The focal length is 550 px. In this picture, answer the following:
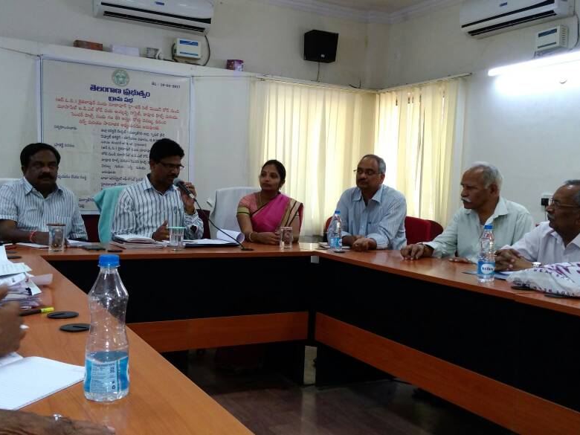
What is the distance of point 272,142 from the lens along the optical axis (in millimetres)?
5378

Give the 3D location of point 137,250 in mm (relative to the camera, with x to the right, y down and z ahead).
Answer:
(-751, 165, 2755)

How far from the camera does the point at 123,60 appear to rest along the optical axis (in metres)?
4.64

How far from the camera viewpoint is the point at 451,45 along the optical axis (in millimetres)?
5121

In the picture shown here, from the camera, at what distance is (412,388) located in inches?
124

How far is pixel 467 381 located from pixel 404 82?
4.08 metres

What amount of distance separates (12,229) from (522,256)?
261cm

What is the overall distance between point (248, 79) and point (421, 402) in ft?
11.2

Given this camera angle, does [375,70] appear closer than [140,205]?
No

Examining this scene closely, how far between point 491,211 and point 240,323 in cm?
151

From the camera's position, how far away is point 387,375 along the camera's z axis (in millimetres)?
3284

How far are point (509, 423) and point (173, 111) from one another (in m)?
3.80

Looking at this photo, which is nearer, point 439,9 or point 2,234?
point 2,234

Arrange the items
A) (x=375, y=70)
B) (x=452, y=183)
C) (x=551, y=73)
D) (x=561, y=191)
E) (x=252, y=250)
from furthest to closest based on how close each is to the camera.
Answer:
(x=375, y=70), (x=452, y=183), (x=551, y=73), (x=252, y=250), (x=561, y=191)

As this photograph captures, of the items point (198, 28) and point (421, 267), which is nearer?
point (421, 267)

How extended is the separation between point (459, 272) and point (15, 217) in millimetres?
2404

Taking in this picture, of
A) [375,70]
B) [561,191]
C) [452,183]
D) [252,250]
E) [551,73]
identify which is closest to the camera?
[561,191]

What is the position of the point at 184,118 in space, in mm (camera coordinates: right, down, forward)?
(-932, -877, 4934)

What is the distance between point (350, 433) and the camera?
2525mm

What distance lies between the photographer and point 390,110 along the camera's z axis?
573 centimetres

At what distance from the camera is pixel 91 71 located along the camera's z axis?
14.7ft

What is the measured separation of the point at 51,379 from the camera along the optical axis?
96 cm

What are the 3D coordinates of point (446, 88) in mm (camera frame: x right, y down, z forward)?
(1428, -1174, 5036)
